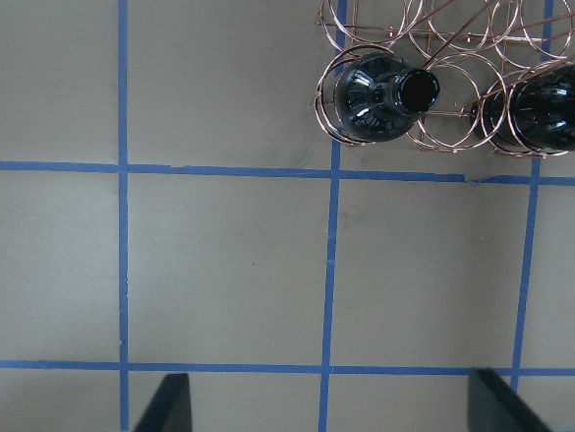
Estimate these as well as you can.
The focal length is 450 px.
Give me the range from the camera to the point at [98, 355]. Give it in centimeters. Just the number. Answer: 55.4
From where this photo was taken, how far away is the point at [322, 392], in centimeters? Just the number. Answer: 56.2
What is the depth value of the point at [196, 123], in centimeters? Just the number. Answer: 51.7
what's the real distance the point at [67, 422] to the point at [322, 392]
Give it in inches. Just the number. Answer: 12.5
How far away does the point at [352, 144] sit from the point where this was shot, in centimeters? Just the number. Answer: 49.6
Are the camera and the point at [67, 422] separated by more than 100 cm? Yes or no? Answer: no
